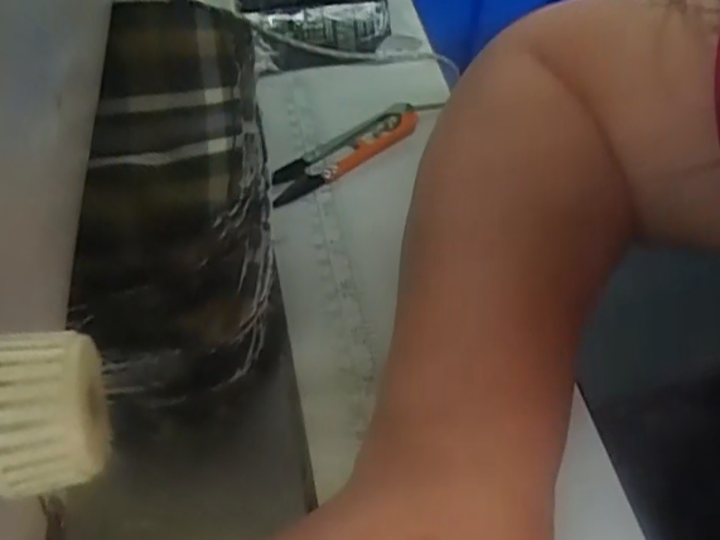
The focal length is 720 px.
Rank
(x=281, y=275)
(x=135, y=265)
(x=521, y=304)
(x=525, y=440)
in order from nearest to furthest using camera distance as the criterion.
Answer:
(x=135, y=265)
(x=525, y=440)
(x=521, y=304)
(x=281, y=275)

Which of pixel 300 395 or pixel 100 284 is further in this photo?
pixel 300 395

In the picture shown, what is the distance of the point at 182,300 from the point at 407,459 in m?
0.08

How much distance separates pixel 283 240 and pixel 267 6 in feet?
0.55

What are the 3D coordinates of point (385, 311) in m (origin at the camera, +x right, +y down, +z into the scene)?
(0.012, 0.019, 0.335)

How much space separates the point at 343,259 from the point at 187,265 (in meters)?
0.14

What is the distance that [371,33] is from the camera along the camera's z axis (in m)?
0.43

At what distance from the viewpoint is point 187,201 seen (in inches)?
8.41

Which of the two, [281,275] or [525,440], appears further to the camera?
[281,275]

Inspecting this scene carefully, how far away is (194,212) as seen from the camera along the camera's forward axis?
8.32 inches

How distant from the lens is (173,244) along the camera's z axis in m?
0.20

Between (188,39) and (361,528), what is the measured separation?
0.576ft

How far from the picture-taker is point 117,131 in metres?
0.24

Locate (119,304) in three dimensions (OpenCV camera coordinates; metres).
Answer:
(-0.071, 0.010, 0.210)

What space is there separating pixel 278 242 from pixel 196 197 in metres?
0.13

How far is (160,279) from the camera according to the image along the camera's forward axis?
209 mm

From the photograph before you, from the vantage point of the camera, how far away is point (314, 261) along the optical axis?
1.145 feet

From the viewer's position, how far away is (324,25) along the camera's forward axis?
0.43 meters

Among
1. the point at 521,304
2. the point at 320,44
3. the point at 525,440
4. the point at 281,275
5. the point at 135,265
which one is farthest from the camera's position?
the point at 320,44

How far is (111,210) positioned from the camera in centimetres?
21.1

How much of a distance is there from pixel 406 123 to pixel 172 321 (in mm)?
225

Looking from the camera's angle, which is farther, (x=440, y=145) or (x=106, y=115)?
(x=440, y=145)

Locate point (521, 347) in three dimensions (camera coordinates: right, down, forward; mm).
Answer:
(58, 28, 260)
